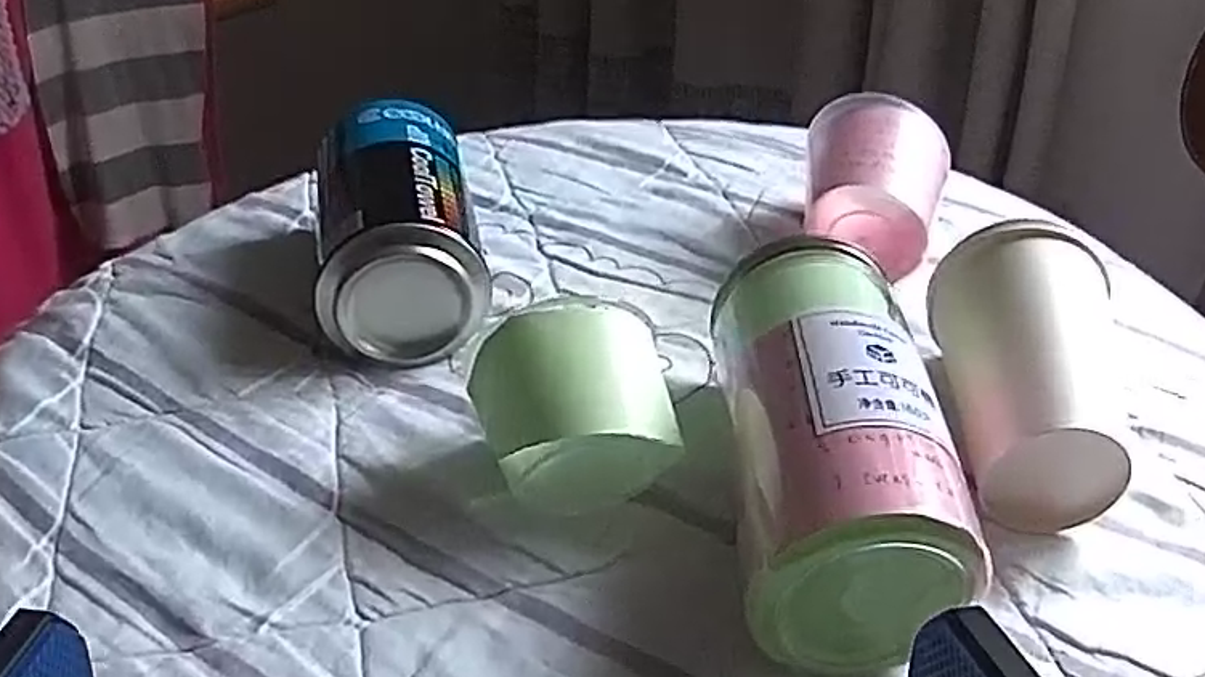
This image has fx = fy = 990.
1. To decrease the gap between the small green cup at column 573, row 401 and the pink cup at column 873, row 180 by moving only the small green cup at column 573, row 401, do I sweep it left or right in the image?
right
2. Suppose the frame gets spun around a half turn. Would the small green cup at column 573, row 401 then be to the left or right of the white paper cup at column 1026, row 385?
right
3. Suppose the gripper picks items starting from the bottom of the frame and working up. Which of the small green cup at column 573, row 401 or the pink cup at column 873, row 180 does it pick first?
the small green cup
